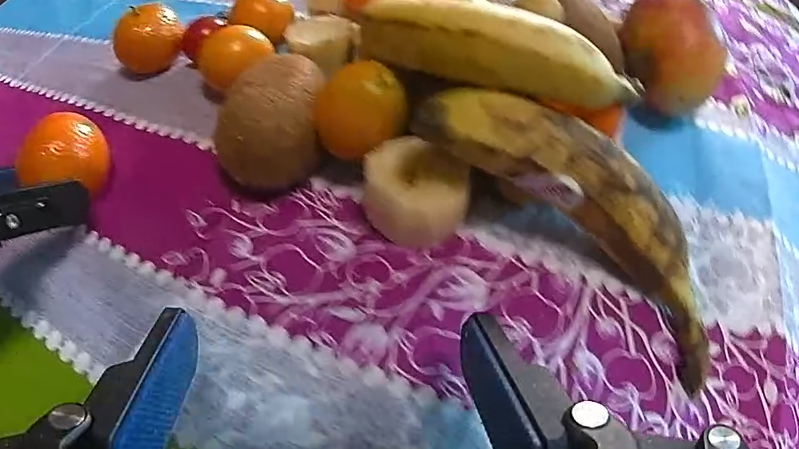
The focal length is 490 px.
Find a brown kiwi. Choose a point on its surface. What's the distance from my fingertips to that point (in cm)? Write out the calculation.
Where the fingertips would meet: pixel (335, 328), depth: about 12.9 cm
Brown kiwi: pixel (269, 121), depth: about 18.7 cm
Forward = object depth - fingertip depth = 18.7 - 12.9 = 5.8 cm
Right of the fingertips: about -2.5 cm
Down from the fingertips: about -6.4 cm
Total distance = sqrt(forward^2 + right^2 + down^2) = sqrt(5.8^2 + (-2.5)^2 + (-6.4)^2) = 9.0 cm
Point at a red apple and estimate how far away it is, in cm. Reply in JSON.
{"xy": [673, 49], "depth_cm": 18.2}
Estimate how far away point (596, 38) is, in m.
0.21
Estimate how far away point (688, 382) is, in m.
0.13
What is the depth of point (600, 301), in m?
0.16
